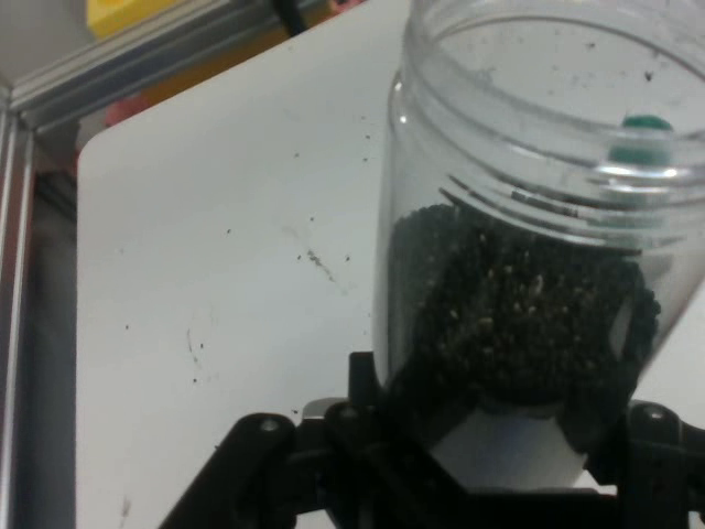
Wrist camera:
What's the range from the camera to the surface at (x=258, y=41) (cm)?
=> roughly 88.8 centimetres
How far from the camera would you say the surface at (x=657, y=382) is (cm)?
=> roughly 37.8 centimetres
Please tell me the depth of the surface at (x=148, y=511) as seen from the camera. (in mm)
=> roughly 452 millimetres
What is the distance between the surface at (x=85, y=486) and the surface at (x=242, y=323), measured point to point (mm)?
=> roughly 159 millimetres
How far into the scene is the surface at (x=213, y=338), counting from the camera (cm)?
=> roughly 50.8 centimetres
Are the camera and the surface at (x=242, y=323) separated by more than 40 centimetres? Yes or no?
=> yes
